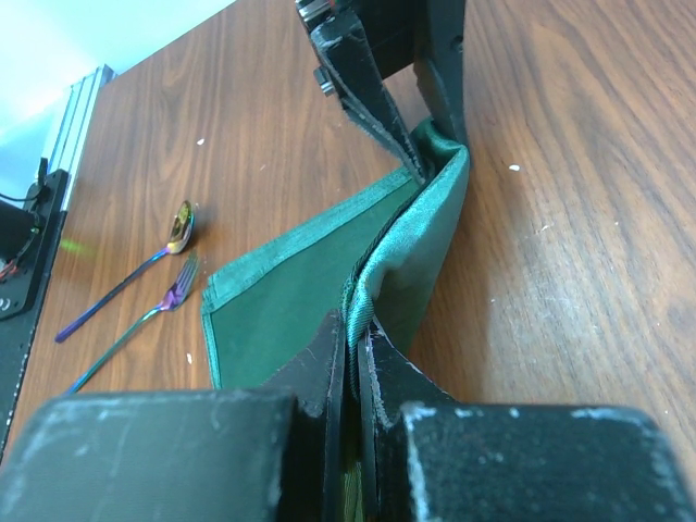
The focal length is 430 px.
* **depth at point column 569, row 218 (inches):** 9.5
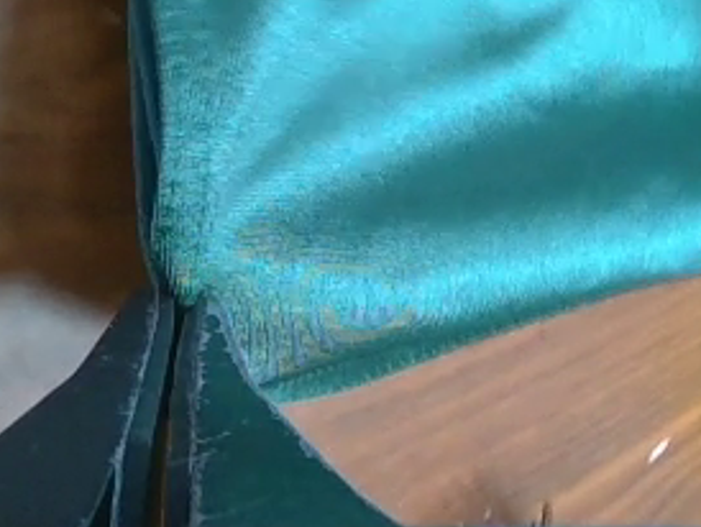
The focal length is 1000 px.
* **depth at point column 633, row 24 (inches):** 9.9
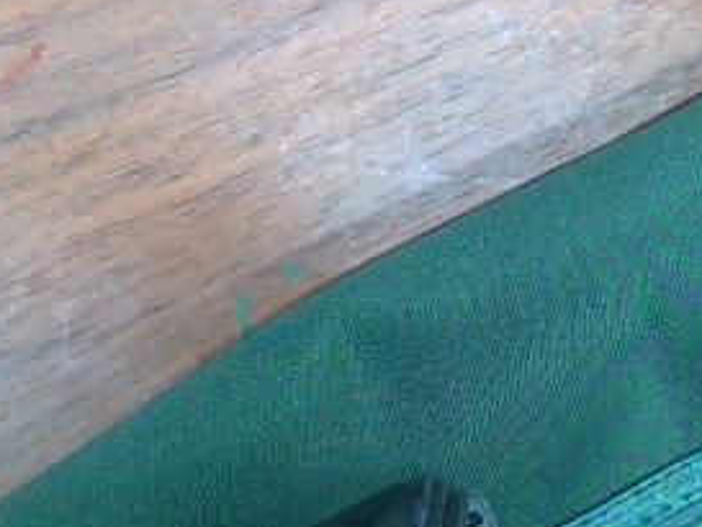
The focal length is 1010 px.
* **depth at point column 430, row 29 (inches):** 5.9
